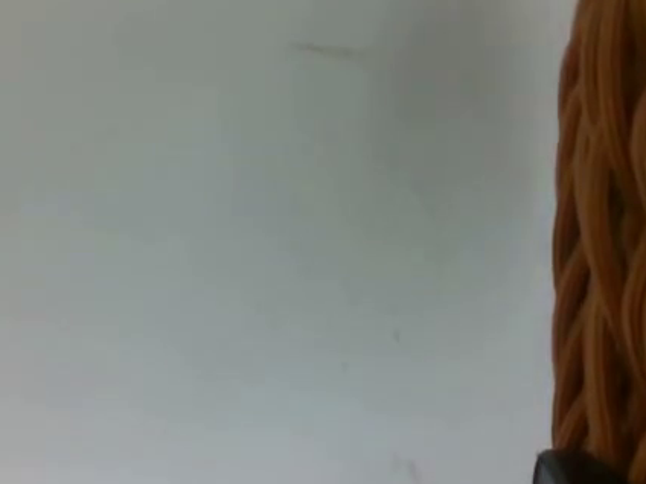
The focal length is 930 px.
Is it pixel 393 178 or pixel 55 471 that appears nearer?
pixel 55 471

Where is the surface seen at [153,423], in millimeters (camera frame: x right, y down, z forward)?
(-64, 69, 351)

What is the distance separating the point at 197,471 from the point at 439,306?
0.445 feet

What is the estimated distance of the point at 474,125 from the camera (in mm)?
450

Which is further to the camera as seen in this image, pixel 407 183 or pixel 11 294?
pixel 407 183

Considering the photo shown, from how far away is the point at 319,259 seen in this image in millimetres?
398

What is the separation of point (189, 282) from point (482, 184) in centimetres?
15.8

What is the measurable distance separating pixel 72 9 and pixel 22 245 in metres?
0.094

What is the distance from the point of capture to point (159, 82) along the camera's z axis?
0.371 m

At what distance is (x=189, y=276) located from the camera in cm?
36.6

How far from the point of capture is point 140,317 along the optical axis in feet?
1.161

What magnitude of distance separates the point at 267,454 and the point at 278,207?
0.101 m

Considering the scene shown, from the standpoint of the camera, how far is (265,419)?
1.231 feet

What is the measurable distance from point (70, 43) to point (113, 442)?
0.498 ft

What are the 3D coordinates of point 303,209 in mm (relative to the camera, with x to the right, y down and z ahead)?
(-8, -14, 397)

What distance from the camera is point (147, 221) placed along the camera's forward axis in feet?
1.182

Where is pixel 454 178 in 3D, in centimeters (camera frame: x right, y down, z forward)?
(6.1, -2.9, 44.0)

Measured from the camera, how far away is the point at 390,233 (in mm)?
418

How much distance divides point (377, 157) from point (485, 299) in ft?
0.278

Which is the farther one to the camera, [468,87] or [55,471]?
[468,87]

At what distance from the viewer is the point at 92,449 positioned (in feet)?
1.107
